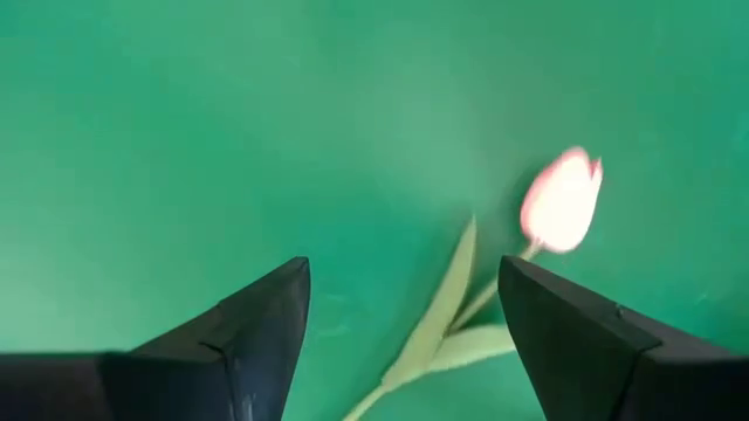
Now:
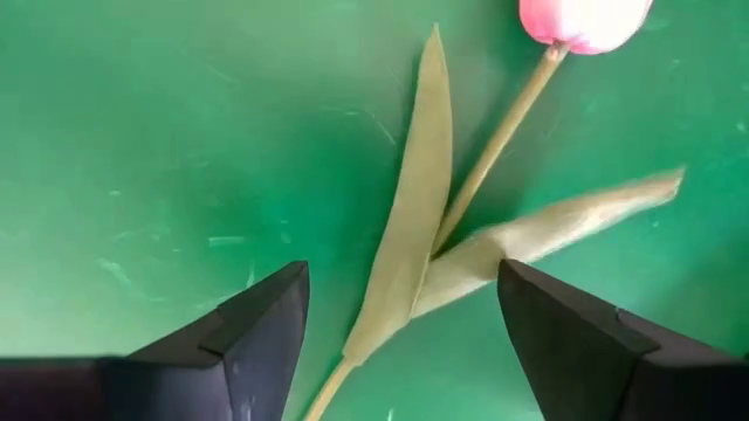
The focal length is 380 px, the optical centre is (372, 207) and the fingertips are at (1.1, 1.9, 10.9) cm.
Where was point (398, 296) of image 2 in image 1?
[421, 355]
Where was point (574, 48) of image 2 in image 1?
[544, 245]
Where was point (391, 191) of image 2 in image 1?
[432, 291]
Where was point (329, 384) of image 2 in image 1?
[364, 400]
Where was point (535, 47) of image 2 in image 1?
[524, 243]
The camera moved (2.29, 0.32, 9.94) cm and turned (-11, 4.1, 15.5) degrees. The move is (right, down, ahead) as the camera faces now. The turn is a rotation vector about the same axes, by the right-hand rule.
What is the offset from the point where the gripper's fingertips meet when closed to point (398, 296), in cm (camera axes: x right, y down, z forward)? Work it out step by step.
Match in image 1: (421, 355)
Lens distortion: small
Corrected for the turn = (421, 355) rotated by (11, -4.1, -15.5) degrees = (418, 262)
Shift in y = 262 - 296 = -34 px
Pixels from centre = 262 - 207 = 55 px
Depth = (focal length · move down - pixels from centre · move ahead) / shift = (380 · 0.32 - 55 · 9.94) / (-34) = (121.6 - 546.7) / (-34) = -425.1 / (-34) = 12.5 cm
Right of the camera = (x - centre x) · depth / focal length = (398 - 372) · 12.5 / 380 = 0.9 cm
Down from the camera = (y - centre y) · depth / focal length = (296 - 207) · 12.5 / 380 = 2.9 cm
From the fingertips = (right, down, depth) - fingertips = (0.9, 2.9, 12.5) - (1.1, 1.9, 10.9) = (-0.2, 1.0, 1.6) cm
Is that point where the fingertips would close? maybe
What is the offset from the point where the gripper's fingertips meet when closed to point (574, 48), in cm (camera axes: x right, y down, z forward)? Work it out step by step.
Match in image 1: (544, 245)
Lens distortion: small
Corrected for the turn = (544, 245) rotated by (11, -4.1, -15.5) degrees = (508, 130)
Shift in y = 130 - 48 = 82 px
Pixels from centre = 130 - 207 = -77 px
Depth = (focal length · move down - pixels from centre · move ahead) / shift = (380 · 0.32 - (-77) · 9.94) / 82 = (121.6 - (-765.38)) / 82 = 886.98 / 82 = 10.8 cm
Right of the camera = (x - centre x) · depth / focal length = (574 - 372) · 10.8 / 380 = 5.7 cm
Down from the camera = (y - centre y) · depth / focal length = (48 - 207) · 10.8 / 380 = -4.5 cm
From the fingertips = (right, down, depth) - fingertips = (5.7, -4.5, 10.8) - (1.1, 1.9, 10.9) = (4.6, -6.4, -0.1) cm
Is that point where the fingertips would close? no
